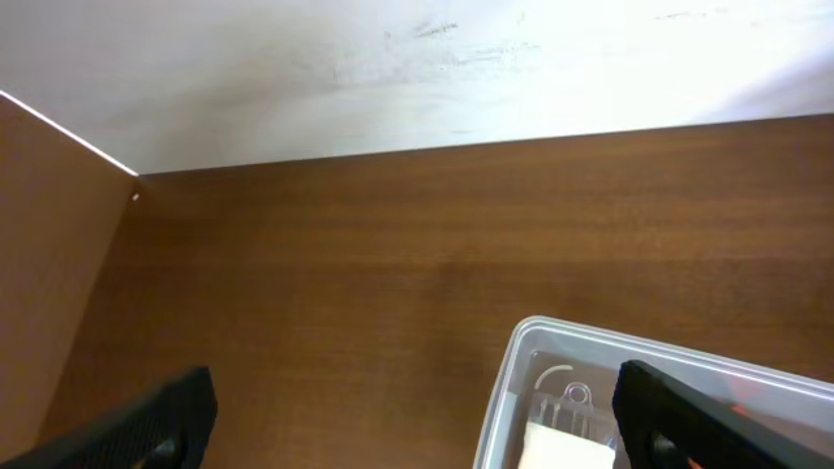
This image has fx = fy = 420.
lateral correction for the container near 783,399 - 0.29 m right
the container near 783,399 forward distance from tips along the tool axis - 0.17 m
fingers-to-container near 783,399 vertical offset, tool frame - 0.19 m down
